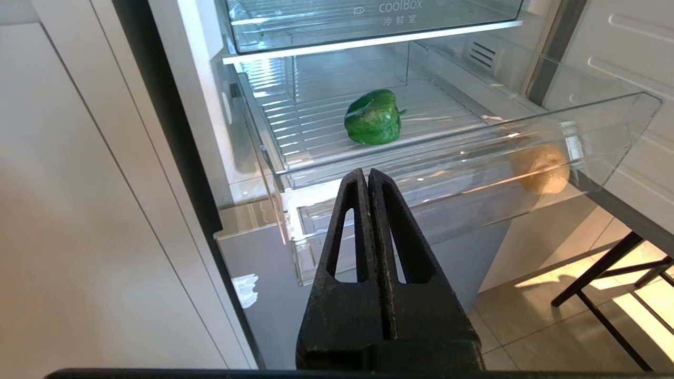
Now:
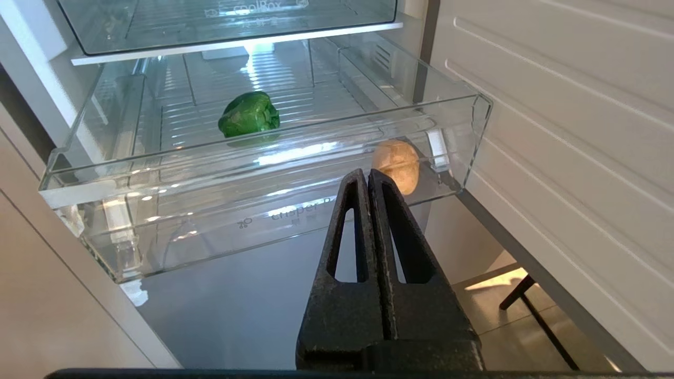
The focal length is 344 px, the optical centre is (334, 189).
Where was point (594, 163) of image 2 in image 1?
out of view
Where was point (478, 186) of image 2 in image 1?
[618, 183]
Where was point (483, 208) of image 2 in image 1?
[622, 205]
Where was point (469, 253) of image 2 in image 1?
[528, 251]
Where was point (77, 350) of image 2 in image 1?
[162, 354]
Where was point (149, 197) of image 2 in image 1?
hidden
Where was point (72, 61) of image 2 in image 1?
[223, 60]
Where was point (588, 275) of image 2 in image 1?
out of view
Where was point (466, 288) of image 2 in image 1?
[516, 285]
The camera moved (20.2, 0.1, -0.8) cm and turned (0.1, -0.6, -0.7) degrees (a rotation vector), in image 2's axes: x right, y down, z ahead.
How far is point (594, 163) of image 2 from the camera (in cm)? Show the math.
Match in image 1: out of view, so can't triangulate
Depth by eye ≈ 31.8 cm
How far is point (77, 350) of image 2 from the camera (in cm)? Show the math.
Match in image 1: (162, 354)
Lens distortion: small
Without the rotation = (162, 354) rotated by (-0.1, 0.6, 0.7) degrees = (164, 352)
Parallax in x = 164 - 77 = 87 px
Pixels from centre = 164 - 334 = -170 px
Depth = (focal length * move right - pixels from centre * move ahead) / parallax = (344 * 20.2 - (-170) * (-0.8)) / 87 = (6948.8 - 136) / 87 = 6812.8 / 87 = 78.3 cm
